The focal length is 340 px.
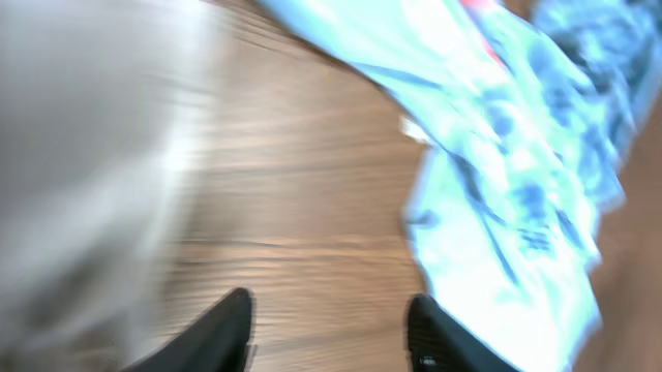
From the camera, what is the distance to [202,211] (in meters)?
0.201

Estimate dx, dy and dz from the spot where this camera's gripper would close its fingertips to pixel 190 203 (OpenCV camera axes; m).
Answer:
(-0.082, -0.024, 0.103)

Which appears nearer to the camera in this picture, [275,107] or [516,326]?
[275,107]

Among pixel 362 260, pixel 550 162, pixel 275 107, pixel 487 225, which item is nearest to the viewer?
pixel 275 107

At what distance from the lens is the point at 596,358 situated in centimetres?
45.6

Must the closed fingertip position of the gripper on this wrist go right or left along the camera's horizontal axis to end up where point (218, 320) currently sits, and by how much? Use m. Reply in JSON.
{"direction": "left", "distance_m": 0.023}

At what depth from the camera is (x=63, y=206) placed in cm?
16.9

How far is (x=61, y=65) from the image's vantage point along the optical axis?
164 millimetres

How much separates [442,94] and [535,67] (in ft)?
0.385

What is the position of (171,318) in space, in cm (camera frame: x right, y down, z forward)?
(-9.6, 7.9, 19.9)

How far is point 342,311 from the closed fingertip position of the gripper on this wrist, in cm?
17.2

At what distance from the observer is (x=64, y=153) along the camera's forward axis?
0.550 feet

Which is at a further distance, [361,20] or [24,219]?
[361,20]

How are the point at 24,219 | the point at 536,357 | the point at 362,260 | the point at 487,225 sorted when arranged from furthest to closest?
the point at 536,357 > the point at 487,225 > the point at 362,260 > the point at 24,219

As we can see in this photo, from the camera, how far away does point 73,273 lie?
0.174 m

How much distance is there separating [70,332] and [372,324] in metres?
0.199

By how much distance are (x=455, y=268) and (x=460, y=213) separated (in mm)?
51

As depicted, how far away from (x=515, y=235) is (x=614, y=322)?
0.284m

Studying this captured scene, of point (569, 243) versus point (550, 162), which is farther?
point (569, 243)

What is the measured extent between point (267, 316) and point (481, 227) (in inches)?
8.42

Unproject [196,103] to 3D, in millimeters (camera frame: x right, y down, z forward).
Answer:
(-79, -48, 194)

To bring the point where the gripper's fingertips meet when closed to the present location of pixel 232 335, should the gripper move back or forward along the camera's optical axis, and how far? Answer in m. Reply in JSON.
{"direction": "back", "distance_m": 0.018}

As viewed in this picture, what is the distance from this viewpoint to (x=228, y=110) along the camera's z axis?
0.664ft

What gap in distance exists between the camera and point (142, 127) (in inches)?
7.18

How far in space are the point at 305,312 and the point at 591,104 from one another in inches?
14.22

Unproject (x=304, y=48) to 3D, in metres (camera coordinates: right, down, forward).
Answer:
(-0.018, -0.092, 0.221)

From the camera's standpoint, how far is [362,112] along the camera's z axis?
0.246 metres
